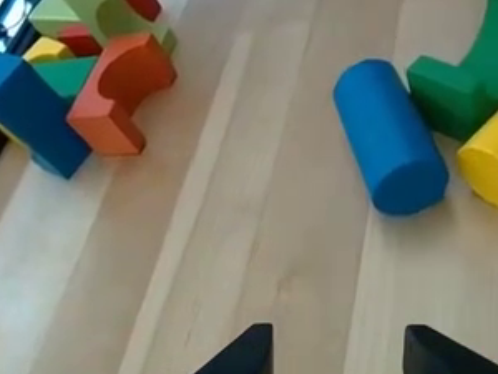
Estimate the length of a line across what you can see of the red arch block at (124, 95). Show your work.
Real size ≈ 6.7 cm
Opposite edges: (95, 150), (155, 41)
Size in the image = √((155 − 95)² + (150 − 41)²) = 124 px
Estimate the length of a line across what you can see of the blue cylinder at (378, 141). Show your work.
Real size ≈ 2.8 cm
Opposite edges: (353, 154), (422, 121)
Size in the image = √((422 − 353)² + (154 − 121)²) = 76 px
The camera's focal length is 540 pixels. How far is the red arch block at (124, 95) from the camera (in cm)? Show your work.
Depth = focal length × real size / size in the image = 540 × 6.7 / 124 = 29.2 cm
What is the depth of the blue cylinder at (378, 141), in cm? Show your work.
Depth = focal length × real size / size in the image = 540 × 2.8 / 76 = 19.9 cm
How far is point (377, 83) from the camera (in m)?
0.211
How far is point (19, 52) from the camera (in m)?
0.349
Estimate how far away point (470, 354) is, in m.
0.090
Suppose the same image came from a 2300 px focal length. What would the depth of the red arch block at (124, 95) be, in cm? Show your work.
Depth = focal length × real size / size in the image = 2300 × 6.7 / 124 = 124.3 cm
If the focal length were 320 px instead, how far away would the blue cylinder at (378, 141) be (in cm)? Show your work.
Depth = focal length × real size / size in the image = 320 × 2.8 / 76 = 11.8 cm
